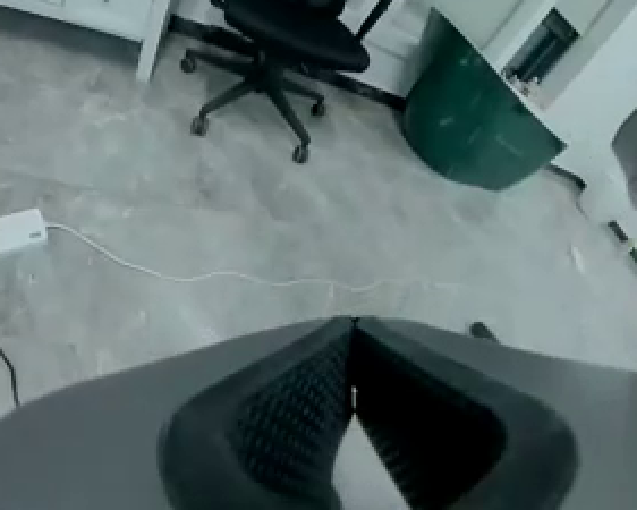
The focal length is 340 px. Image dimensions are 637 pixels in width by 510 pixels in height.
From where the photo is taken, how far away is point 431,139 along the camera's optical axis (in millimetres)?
1557

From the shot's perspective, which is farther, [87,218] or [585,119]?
[585,119]

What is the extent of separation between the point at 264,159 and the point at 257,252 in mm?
383

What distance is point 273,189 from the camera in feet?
3.63

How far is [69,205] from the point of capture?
0.76 m

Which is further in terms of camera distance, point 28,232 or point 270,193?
point 270,193

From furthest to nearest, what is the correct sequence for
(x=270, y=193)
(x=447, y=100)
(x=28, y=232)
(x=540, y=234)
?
(x=540, y=234), (x=447, y=100), (x=270, y=193), (x=28, y=232)

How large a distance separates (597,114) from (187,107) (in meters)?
3.14

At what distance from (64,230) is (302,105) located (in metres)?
1.11

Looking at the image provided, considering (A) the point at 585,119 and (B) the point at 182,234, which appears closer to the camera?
(B) the point at 182,234

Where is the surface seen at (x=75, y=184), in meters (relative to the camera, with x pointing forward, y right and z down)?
(0.789, -0.633, -0.147)

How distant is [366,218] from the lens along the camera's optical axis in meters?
1.24

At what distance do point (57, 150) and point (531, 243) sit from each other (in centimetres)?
212.8

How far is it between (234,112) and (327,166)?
421 millimetres

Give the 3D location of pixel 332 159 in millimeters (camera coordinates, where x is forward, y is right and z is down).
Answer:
(1336, 53, -379)

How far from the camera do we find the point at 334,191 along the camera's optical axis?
1.24 m

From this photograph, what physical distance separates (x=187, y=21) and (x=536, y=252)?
216.0 cm

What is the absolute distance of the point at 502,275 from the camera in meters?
1.43

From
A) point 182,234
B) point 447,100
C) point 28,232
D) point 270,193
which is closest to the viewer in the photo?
point 28,232

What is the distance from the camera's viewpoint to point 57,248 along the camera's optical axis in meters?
0.70

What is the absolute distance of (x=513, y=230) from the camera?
1.71m

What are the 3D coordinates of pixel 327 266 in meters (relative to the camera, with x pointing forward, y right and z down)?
(1.046, 0.027, 0.035)

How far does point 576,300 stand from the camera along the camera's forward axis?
5.342 ft
